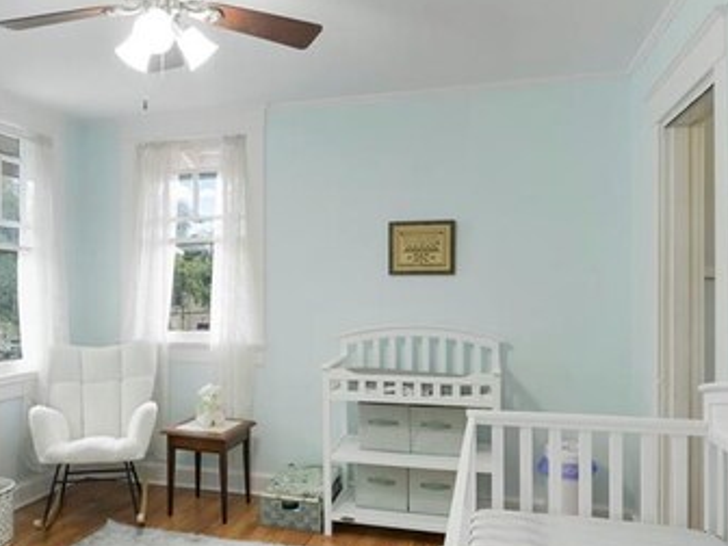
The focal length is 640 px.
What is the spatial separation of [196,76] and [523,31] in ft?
5.36

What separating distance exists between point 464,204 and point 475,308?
1.92 feet

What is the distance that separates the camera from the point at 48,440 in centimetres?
316

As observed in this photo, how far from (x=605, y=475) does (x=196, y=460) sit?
2.28 meters

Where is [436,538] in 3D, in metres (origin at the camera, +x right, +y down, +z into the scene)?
(0.36, 1.38, 3.33)

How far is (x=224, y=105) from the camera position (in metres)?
3.94

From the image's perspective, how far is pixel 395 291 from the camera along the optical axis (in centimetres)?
378

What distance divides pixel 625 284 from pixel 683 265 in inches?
24.1

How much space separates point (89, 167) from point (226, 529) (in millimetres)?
2542

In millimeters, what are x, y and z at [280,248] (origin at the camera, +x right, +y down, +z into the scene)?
(-527, -147, 3913)

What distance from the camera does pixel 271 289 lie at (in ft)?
12.8

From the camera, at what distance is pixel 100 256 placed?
416 centimetres

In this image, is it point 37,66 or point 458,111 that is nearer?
point 37,66

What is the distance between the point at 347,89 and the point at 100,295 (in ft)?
6.89

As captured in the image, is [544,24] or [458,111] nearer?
[544,24]

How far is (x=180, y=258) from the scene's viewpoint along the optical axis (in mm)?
4078

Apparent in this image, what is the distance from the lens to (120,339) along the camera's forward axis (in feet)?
13.4

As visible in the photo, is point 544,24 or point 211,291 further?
point 211,291

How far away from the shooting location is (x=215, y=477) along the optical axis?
3950 millimetres

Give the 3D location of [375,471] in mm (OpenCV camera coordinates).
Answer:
(49, 1041, 3335)

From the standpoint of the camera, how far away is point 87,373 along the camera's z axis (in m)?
3.59
